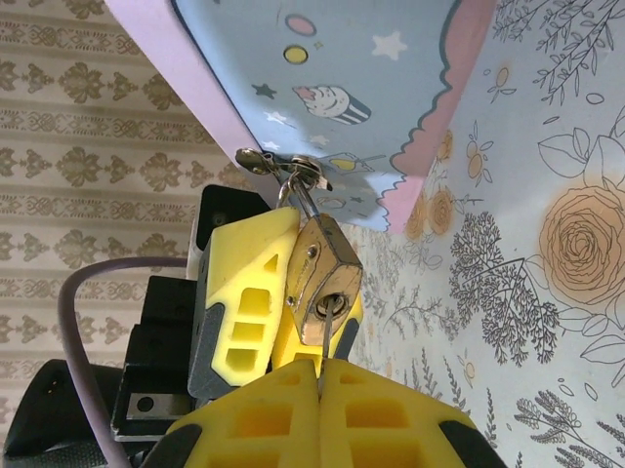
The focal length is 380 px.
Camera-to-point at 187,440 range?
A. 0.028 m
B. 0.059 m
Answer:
B
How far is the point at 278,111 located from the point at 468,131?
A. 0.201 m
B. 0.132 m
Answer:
B
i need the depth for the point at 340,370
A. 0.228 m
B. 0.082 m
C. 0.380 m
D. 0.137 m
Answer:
B
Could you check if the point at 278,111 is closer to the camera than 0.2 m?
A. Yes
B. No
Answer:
A
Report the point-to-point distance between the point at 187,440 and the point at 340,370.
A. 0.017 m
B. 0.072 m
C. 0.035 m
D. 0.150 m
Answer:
C
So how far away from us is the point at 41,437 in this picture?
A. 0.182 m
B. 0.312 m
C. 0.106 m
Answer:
A
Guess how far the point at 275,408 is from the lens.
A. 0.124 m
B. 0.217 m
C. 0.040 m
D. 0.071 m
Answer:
D
